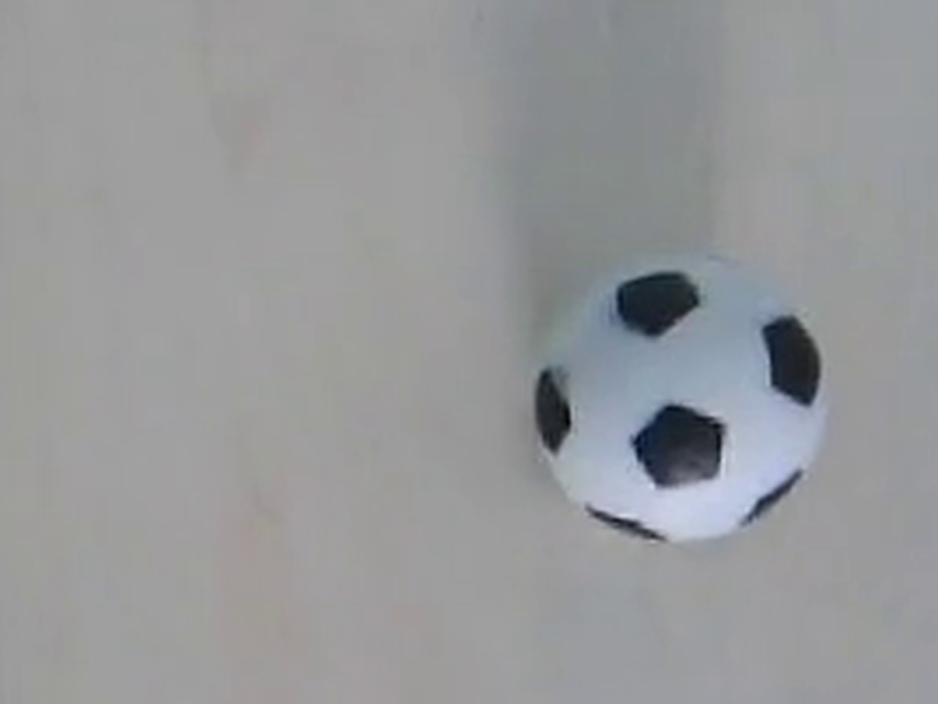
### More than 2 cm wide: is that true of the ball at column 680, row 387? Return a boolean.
true

